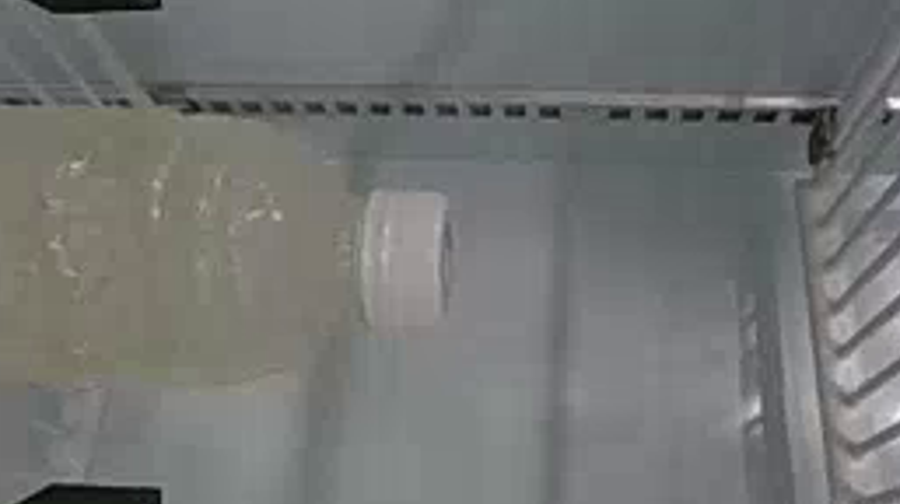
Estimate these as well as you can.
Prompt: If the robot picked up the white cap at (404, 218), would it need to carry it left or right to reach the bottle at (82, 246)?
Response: Left.

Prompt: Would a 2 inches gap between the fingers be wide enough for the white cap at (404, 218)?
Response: Yes.

